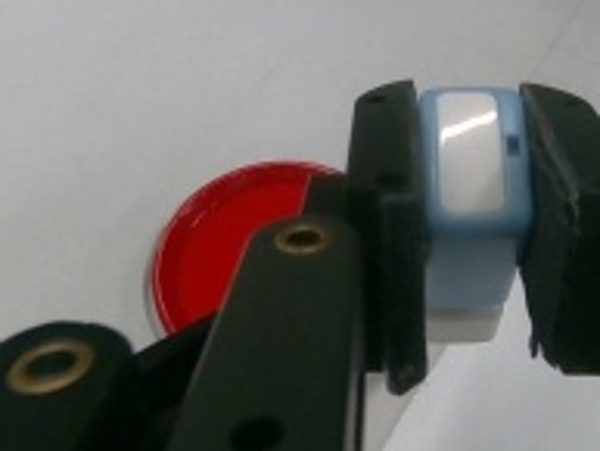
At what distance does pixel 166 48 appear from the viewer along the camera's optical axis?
0.276 meters

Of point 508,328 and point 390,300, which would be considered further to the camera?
point 508,328

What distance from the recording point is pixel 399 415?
0.640ft

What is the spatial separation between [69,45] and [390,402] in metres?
0.185

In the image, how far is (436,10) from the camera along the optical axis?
0.284 metres

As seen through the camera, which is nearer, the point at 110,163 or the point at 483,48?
the point at 110,163

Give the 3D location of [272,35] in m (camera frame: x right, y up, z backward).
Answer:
(-0.010, 0.077, -0.278)

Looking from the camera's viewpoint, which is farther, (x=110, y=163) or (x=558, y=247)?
(x=110, y=163)

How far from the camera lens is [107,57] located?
10.78 inches

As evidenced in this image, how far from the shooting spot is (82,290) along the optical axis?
222 mm

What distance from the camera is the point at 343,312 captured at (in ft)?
0.224

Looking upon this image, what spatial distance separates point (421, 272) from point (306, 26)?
21.3cm

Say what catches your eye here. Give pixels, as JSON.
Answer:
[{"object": "red dish", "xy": [228, 241]}]

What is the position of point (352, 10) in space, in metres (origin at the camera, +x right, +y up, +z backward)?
(0.023, 0.091, -0.285)

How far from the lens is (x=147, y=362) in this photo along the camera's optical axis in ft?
0.257

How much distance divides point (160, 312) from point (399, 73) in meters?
0.133

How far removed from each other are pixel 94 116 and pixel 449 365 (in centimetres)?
15.4

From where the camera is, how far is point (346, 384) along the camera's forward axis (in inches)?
2.34
